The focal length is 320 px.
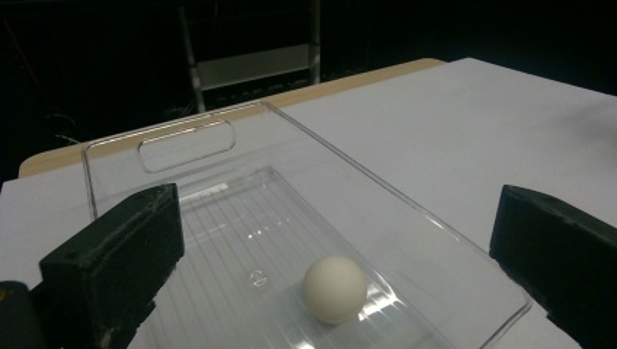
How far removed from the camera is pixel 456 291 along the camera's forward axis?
22.5 cm

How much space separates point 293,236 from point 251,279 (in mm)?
52

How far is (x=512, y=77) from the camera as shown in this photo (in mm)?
598

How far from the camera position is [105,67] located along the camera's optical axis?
49.36 inches

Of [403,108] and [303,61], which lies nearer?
[403,108]

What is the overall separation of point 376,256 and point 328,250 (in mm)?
38

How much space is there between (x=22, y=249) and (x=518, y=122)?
583 millimetres

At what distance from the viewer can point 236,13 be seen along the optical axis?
1.679 meters

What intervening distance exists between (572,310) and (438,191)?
0.262 meters

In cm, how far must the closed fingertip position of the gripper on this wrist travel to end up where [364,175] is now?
23.4

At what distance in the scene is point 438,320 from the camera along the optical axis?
0.207m

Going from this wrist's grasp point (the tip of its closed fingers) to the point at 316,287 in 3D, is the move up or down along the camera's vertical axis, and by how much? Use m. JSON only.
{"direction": "down", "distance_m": 0.061}

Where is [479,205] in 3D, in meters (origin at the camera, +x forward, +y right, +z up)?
(0.300, 0.165, -0.031)

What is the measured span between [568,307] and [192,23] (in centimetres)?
186.3

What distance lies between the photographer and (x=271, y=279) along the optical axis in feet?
0.760

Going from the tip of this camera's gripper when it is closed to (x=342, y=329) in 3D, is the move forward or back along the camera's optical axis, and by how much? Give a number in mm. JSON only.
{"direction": "forward", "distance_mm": 89}

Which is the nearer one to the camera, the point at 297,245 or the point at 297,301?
the point at 297,301

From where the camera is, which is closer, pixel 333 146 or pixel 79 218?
pixel 79 218

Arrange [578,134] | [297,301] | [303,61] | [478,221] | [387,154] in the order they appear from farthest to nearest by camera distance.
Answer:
[303,61]
[578,134]
[387,154]
[478,221]
[297,301]

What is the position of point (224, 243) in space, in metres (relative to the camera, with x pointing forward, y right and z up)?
(0.260, -0.068, -0.058)

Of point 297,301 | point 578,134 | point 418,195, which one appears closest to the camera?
point 297,301

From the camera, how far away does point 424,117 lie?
460 mm

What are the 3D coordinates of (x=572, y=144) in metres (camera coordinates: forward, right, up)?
(0.395, 0.336, 0.037)

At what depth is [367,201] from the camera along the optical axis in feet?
1.004

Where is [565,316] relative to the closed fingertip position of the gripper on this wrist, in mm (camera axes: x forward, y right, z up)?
(-43, 46, -25)

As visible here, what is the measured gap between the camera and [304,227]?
0.275 meters

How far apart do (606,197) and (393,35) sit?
1.433 metres
